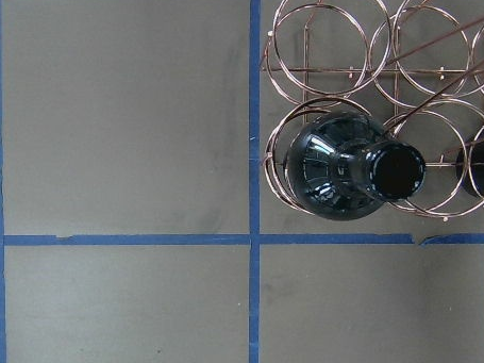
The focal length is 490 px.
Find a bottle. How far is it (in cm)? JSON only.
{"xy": [346, 167], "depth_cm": 27.7}
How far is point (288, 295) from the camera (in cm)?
48.0
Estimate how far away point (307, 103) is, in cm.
36.4
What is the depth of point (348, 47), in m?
0.469
